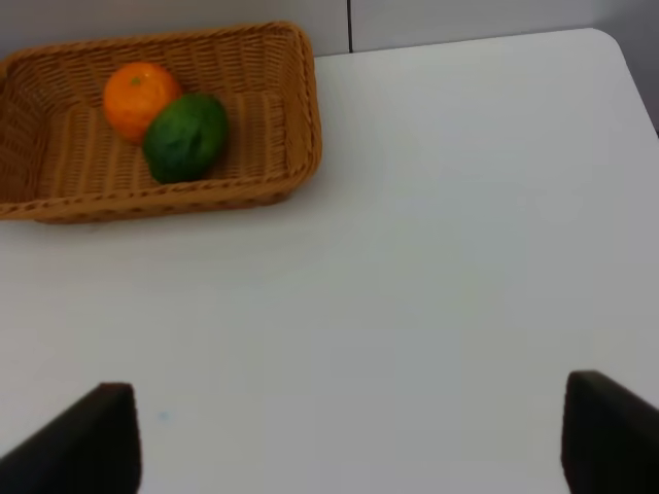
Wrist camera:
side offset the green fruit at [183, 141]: left: 114 mm
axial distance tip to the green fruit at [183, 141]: 428 mm
